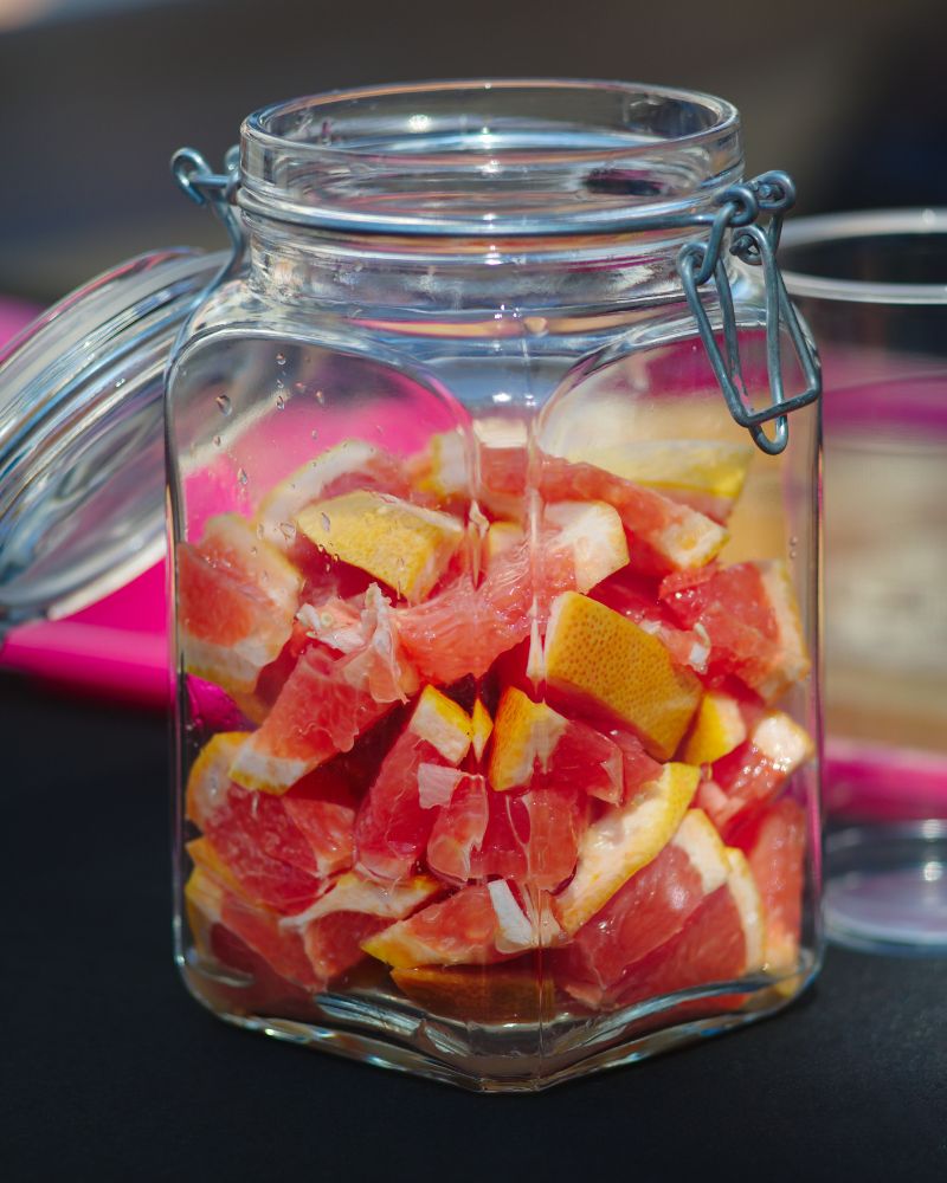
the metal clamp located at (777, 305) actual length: 5.3 cm
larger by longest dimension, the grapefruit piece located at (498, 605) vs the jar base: the jar base
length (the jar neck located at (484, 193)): 10.0 cm
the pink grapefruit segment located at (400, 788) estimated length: 3.8 cm
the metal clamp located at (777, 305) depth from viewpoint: 52.3 cm
